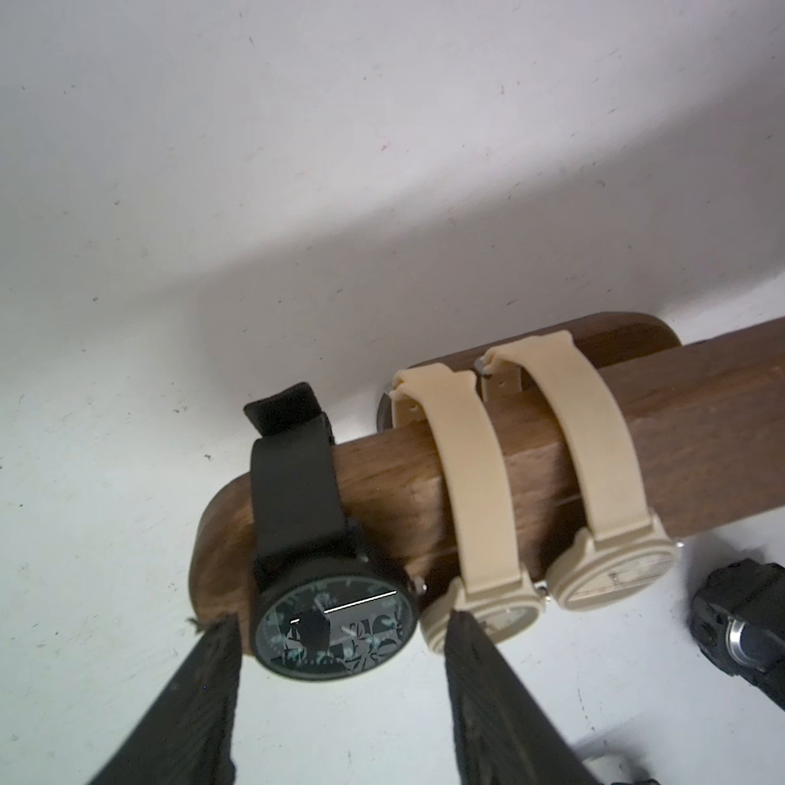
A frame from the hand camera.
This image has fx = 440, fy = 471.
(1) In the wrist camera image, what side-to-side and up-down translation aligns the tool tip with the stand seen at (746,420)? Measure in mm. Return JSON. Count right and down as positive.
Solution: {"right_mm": 103, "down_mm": -29}
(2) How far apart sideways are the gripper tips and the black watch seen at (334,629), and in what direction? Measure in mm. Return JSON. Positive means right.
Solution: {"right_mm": -3}
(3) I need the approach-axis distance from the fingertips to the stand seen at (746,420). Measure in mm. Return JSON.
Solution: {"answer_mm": 35}
